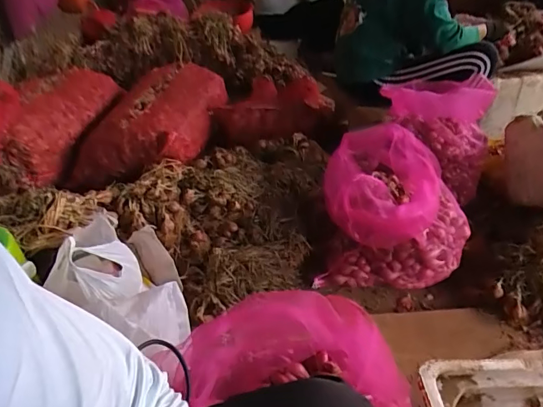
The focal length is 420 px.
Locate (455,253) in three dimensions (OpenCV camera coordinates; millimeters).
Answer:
(453, 123, 1031)

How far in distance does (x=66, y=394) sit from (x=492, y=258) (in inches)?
40.89

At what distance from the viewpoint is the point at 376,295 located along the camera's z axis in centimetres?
109.3

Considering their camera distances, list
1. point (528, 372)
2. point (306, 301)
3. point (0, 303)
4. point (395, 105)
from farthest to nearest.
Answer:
1. point (395, 105)
2. point (306, 301)
3. point (528, 372)
4. point (0, 303)

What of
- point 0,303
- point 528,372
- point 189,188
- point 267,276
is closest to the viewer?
point 0,303

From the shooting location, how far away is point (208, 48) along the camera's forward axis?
188.0 centimetres

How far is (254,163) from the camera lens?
53.12 inches

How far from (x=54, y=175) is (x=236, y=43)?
90.1 cm

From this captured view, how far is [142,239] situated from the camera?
1.048m

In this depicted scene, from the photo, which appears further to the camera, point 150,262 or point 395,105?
point 395,105

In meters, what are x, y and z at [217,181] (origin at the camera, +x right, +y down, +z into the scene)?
(-0.148, -0.060, 1.173)

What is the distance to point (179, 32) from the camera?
5.850 ft

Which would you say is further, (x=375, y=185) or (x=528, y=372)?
(x=375, y=185)

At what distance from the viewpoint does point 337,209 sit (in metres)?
1.065

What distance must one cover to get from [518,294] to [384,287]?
0.308 m

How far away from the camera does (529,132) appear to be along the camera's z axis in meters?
1.200

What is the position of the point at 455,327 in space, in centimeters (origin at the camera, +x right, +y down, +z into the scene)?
(43.8, 29.7, 100.1)

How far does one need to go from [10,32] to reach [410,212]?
1891 millimetres

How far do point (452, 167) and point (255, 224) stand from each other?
596 mm

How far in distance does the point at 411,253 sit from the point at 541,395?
58.1 cm

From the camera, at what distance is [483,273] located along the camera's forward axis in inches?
41.43

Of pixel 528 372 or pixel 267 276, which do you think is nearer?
pixel 528 372

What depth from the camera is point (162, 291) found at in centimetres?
76.0
